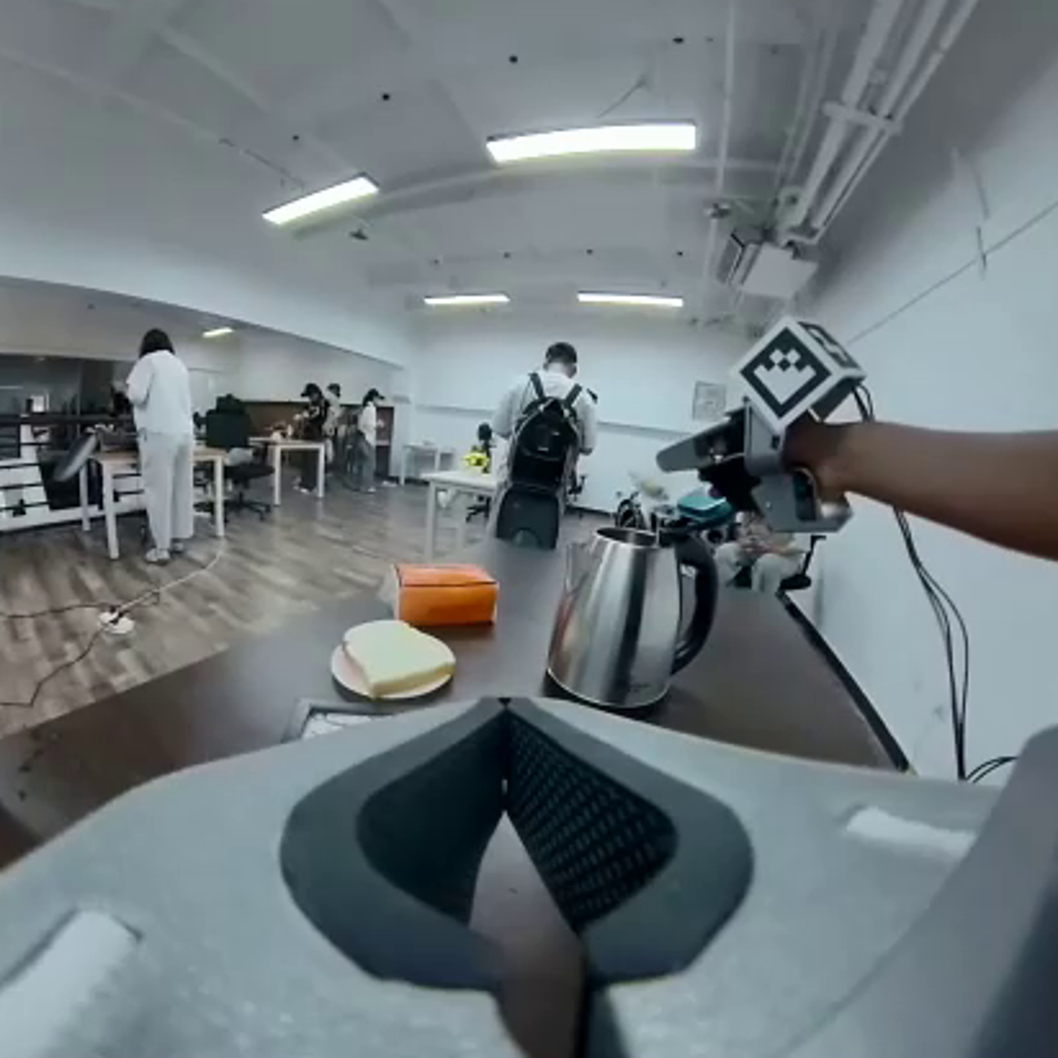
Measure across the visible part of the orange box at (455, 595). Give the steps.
Actual span ~ 16.7 cm
Opposite edges: (384, 595), (495, 595)
Span in pixels = 495 - 384 = 111 px
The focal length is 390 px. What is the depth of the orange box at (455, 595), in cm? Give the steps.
Depth = focal length * actual span / span in pixels = 390 * 16.7 / 111 = 58.7 cm
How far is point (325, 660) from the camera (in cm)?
42.5
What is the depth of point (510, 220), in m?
3.01
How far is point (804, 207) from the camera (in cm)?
171.0
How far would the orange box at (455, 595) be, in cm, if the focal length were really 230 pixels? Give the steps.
Depth = focal length * actual span / span in pixels = 230 * 16.7 / 111 = 34.6 cm
